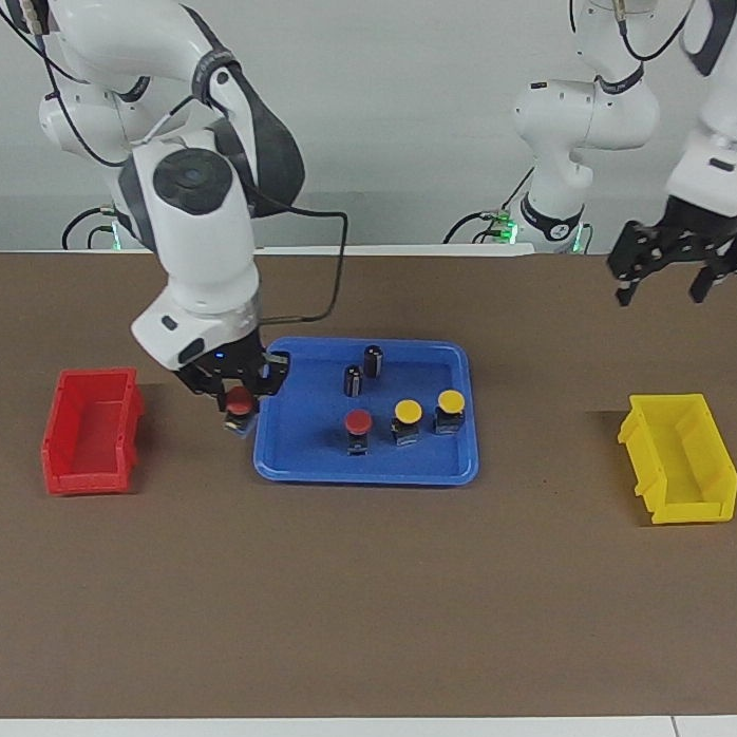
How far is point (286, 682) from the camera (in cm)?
80.2
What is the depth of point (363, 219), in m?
1.988
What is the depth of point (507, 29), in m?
1.526
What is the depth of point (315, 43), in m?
1.540
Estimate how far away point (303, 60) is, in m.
1.573
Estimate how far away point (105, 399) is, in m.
1.025
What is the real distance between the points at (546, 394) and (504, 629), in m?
0.393
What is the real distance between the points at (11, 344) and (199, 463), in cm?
41.3
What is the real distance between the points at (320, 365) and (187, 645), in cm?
47.2
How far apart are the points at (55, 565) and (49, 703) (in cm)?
17.6
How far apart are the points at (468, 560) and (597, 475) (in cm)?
24.4
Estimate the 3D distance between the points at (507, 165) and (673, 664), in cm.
141.4
